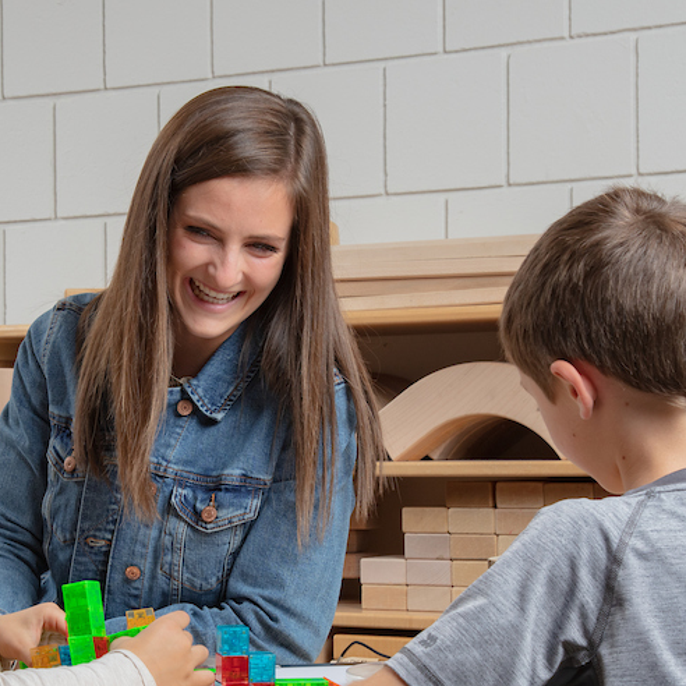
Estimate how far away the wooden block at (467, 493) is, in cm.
243.8
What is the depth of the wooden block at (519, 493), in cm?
240.0
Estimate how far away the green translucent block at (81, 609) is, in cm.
140.5
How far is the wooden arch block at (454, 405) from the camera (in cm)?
241.0
